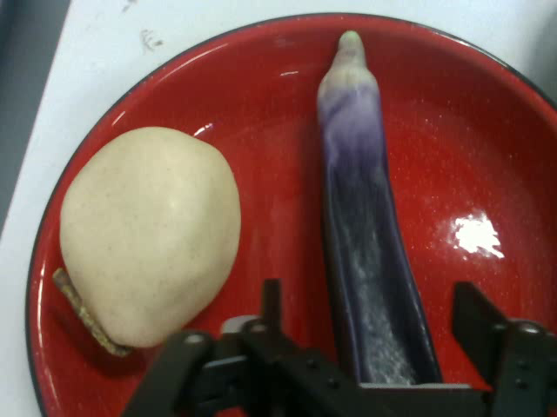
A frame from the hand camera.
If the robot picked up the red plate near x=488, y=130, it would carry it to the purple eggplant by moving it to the left in the frame.
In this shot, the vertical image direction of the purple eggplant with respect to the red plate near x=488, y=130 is down.
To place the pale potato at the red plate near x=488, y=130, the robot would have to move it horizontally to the right in the image.
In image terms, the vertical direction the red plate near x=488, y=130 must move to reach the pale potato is down.
